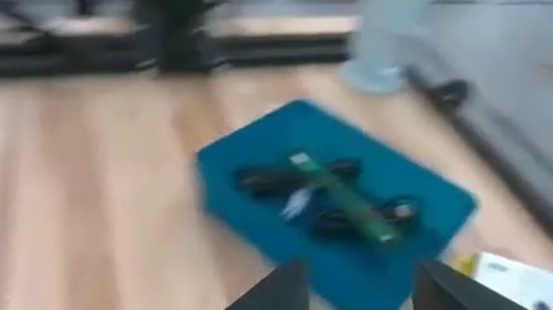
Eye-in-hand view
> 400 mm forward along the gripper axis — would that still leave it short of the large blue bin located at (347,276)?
no
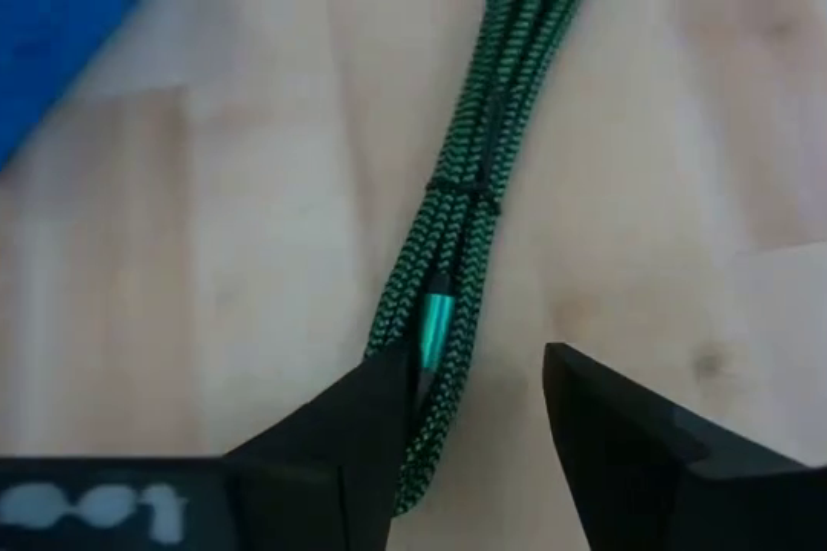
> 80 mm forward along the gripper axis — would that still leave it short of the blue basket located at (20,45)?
no
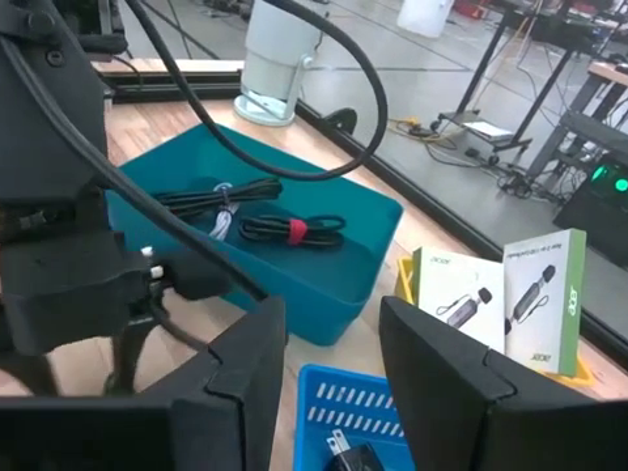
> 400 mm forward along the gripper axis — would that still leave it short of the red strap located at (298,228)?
no
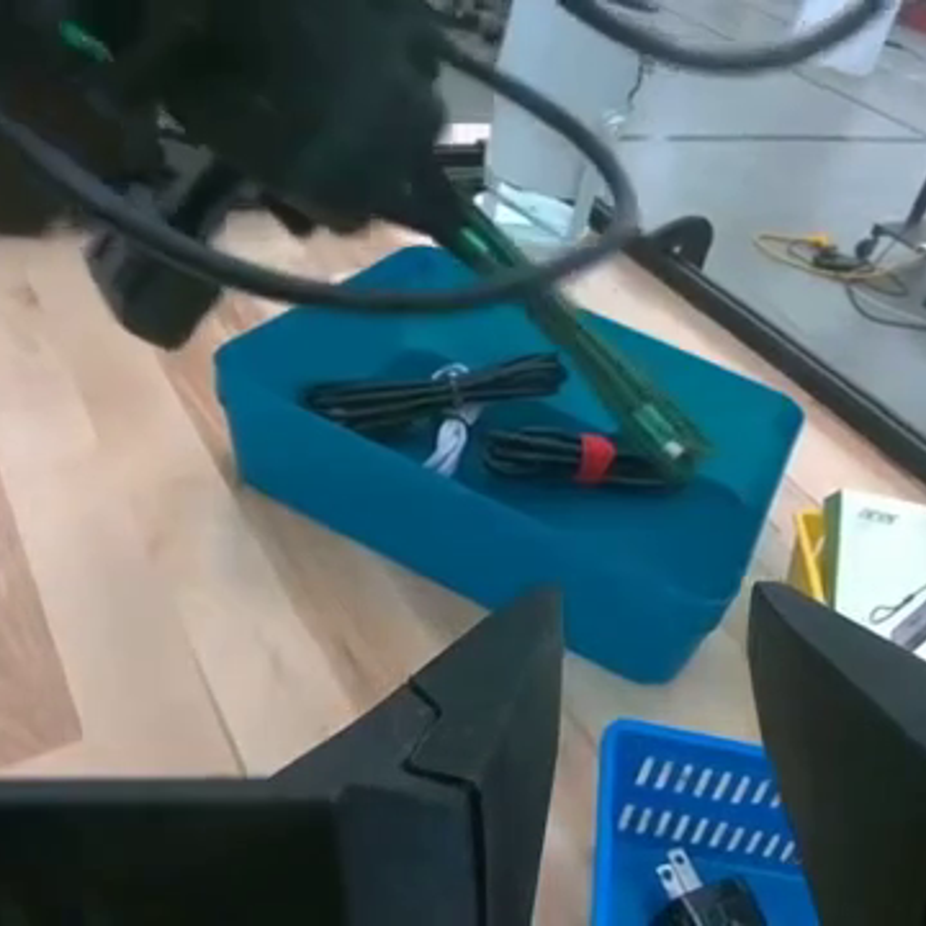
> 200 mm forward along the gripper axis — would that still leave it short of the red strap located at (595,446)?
yes
